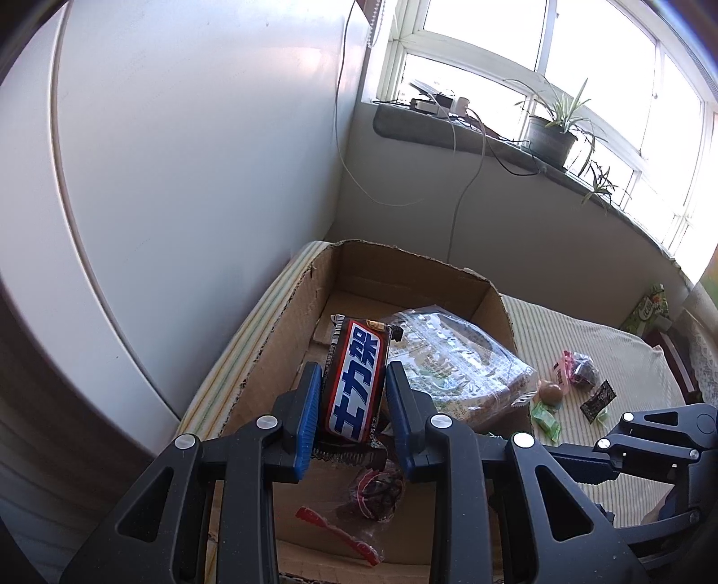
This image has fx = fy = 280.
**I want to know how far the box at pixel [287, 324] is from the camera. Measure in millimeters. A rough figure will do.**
181 millimetres

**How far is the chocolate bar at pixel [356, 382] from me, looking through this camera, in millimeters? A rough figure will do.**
113 millimetres

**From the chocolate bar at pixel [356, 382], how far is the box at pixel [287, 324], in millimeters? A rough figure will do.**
84 millimetres

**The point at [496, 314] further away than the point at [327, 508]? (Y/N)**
Y

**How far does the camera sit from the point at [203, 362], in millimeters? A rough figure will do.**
209 millimetres

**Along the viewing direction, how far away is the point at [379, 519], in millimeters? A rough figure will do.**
108 millimetres

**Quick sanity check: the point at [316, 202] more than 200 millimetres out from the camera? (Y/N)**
Y

